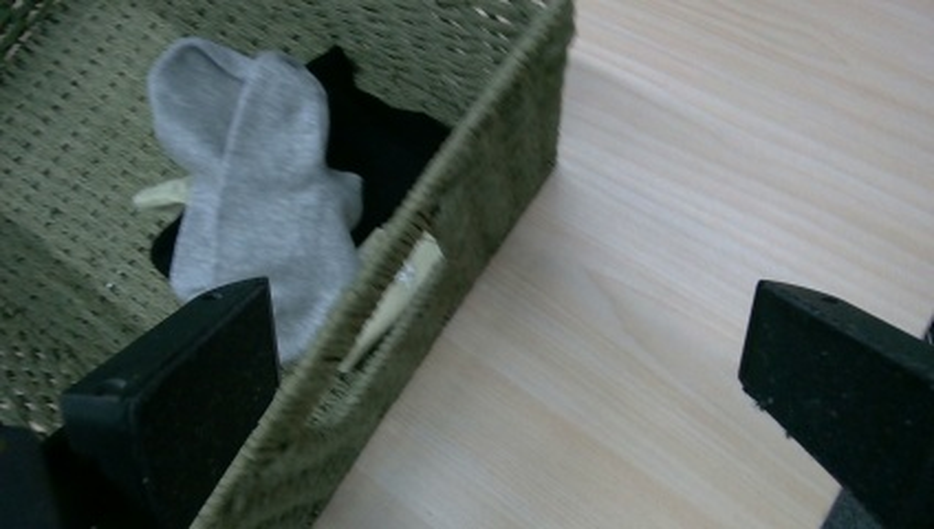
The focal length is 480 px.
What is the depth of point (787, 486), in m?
0.21
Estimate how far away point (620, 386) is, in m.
0.23
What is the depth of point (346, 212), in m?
0.23
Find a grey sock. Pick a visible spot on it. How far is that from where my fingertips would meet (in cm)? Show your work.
Where the fingertips would meet: at (503, 301), depth ≈ 11.2 cm
Grey sock: at (239, 104), depth ≈ 21.4 cm
Ahead = object depth - fingertip depth = 21.4 - 11.2 = 10.2 cm
Right of the fingertips ≈ -11.1 cm
Down from the fingertips ≈ -8.1 cm
Total distance = √(ahead² + right² + down²) = √(10.2² + (-11.1)² + (-8.1)²) = 17.1 cm
